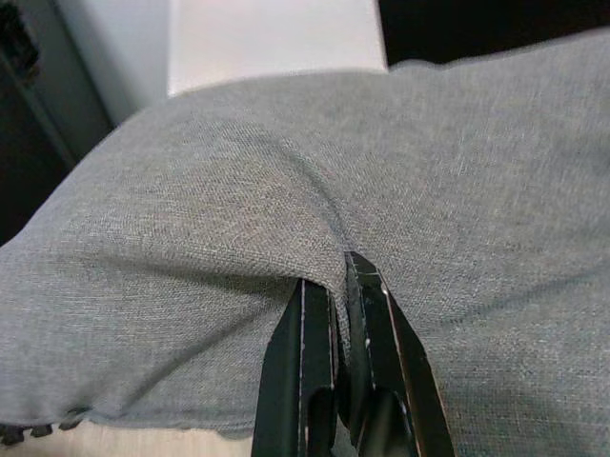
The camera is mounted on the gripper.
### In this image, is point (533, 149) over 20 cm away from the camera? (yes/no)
No.

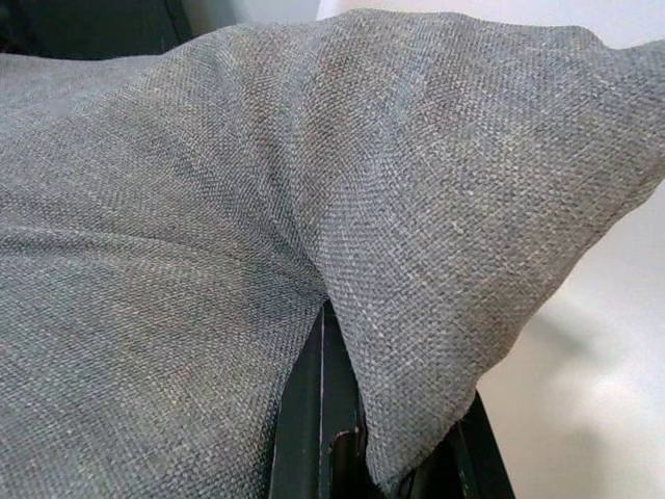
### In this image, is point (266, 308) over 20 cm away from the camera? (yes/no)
No.

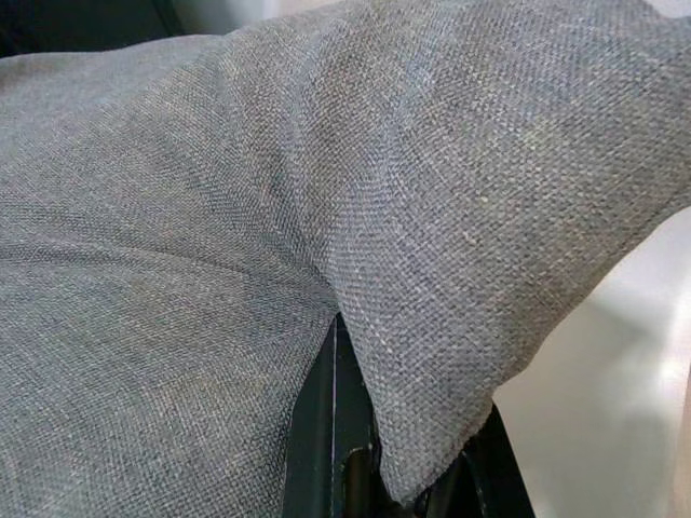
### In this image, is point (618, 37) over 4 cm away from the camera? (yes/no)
Yes.

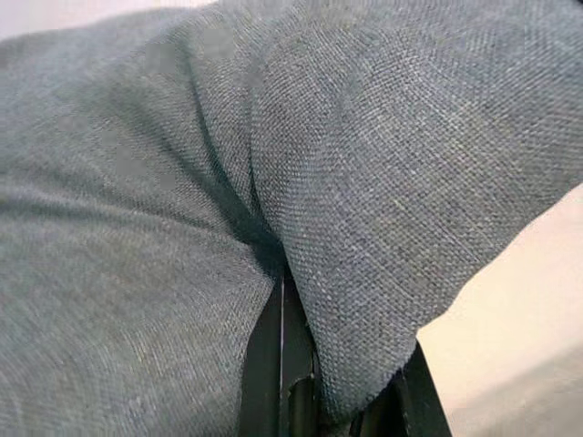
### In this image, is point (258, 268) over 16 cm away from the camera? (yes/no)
No.

